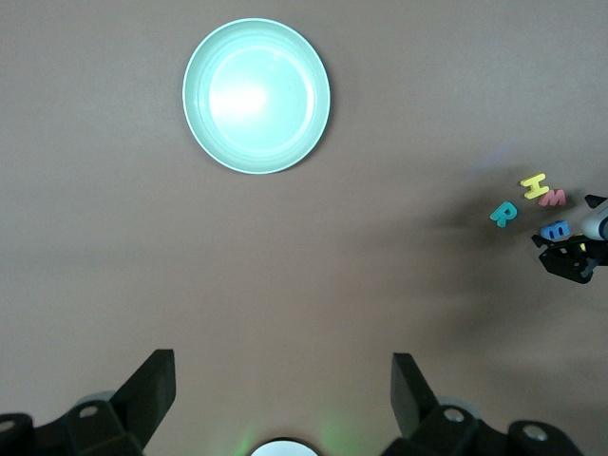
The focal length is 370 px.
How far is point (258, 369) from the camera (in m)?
0.637
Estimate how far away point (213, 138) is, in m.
0.523
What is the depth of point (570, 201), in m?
0.546
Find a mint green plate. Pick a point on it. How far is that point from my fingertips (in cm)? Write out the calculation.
Where the fingertips would meet: at (283, 371), depth ≈ 16.4 cm
Mint green plate: at (256, 85), depth ≈ 50.8 cm
Ahead = object depth - fingertip depth = 50.8 - 16.4 = 34.4 cm
Right of the fingertips ≈ -5.9 cm
Down from the fingertips ≈ -26.6 cm
Total distance = sqrt(ahead^2 + right^2 + down^2) = sqrt(34.4^2 + (-5.9)^2 + (-26.6)^2) = 43.9 cm
